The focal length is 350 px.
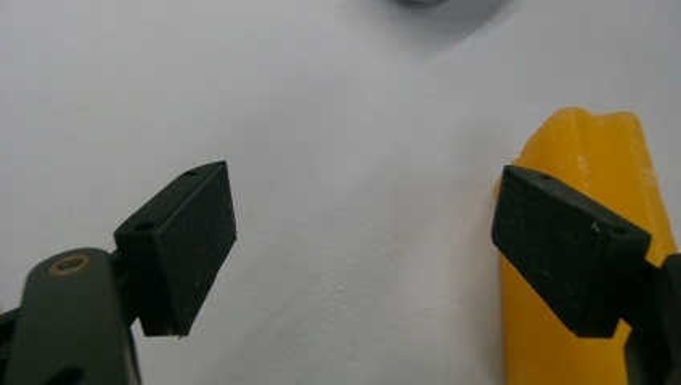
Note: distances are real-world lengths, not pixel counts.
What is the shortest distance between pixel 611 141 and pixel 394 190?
96 mm

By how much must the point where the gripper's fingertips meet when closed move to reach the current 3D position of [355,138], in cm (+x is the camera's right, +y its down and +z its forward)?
(0.4, -2.7, 9.5)

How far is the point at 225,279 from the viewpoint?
0.170m

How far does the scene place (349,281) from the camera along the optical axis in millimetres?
169

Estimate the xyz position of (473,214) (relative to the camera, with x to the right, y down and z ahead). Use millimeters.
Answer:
(70, 11, 183)

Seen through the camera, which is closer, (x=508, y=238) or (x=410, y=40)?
(x=508, y=238)

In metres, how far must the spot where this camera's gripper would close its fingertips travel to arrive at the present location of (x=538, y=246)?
0.053

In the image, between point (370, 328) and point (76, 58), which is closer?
point (370, 328)

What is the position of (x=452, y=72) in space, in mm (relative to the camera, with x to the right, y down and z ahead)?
(71, -76, 221)

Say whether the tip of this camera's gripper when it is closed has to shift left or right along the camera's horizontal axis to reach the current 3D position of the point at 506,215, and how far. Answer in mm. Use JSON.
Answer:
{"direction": "right", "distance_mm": 42}

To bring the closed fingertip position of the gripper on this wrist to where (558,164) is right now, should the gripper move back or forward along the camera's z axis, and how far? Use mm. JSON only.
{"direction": "forward", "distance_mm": 23}

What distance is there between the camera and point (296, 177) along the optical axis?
19.3 centimetres

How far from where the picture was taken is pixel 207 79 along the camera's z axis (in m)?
0.222

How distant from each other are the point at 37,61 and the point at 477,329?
12.24 inches

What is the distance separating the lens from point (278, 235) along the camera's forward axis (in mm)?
179

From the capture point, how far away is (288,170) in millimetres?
194

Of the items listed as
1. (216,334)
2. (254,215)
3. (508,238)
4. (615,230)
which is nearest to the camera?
(615,230)

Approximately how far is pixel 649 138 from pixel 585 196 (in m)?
0.174

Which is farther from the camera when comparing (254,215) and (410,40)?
(410,40)

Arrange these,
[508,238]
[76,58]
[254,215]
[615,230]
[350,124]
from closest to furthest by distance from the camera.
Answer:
[615,230] → [508,238] → [254,215] → [350,124] → [76,58]

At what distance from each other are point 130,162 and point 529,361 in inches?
8.59

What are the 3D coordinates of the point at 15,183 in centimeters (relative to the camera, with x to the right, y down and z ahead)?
(-18.0, -0.5, 19.1)

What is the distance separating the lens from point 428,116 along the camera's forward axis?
0.684ft

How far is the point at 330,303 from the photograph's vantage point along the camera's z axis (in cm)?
16.5

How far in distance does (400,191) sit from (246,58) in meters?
0.135

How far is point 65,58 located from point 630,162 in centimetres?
31.6

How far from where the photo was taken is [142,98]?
0.708 feet
